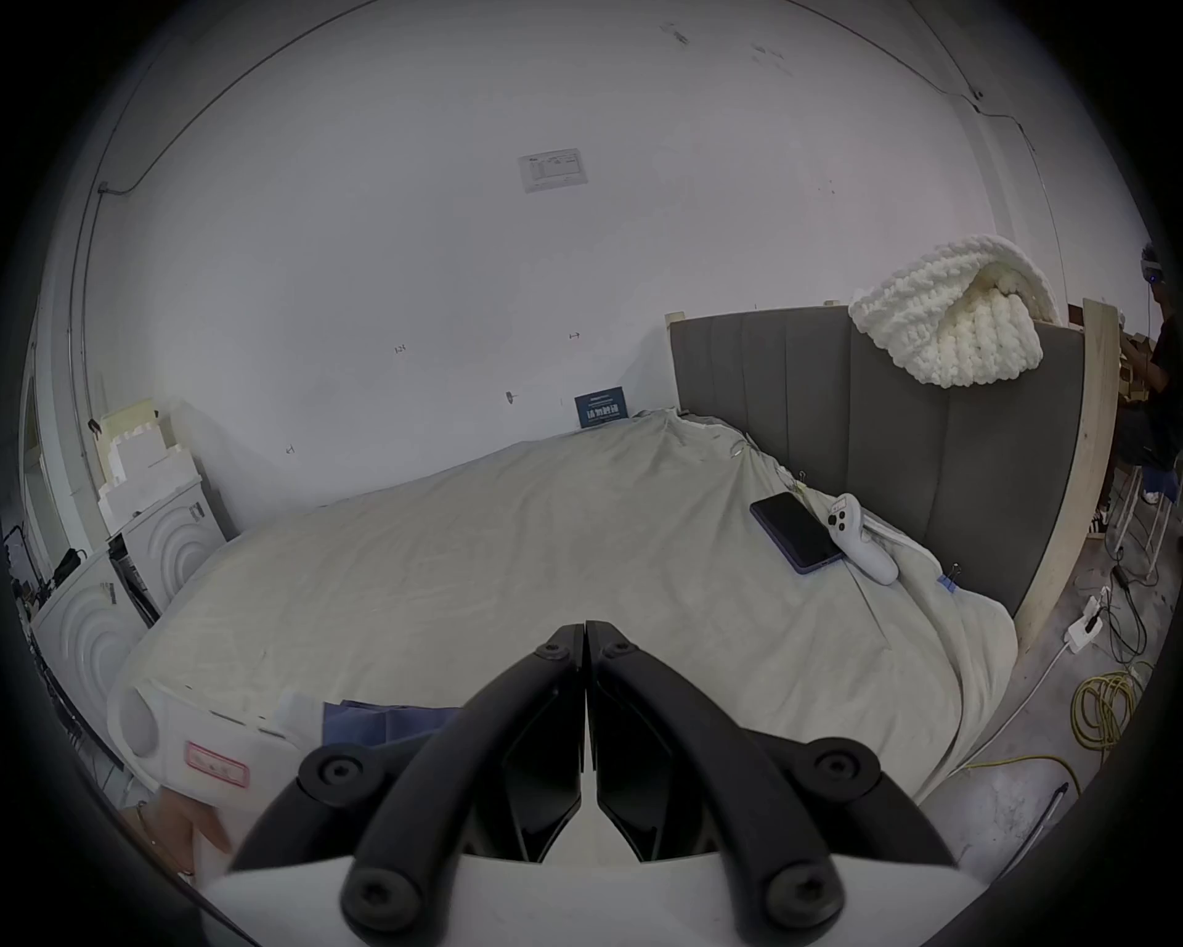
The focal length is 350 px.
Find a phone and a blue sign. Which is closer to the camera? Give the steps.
Phone: at (807, 544), depth ≈ 41.3 cm
Blue sign: at (601, 405), depth ≈ 124.7 cm
Comparison: 41.3 < 124.7
Answer: phone
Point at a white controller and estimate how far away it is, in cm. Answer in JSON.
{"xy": [844, 521], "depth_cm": 36.5}
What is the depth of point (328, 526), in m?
0.88
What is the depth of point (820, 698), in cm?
23.3
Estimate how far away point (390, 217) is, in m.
0.88
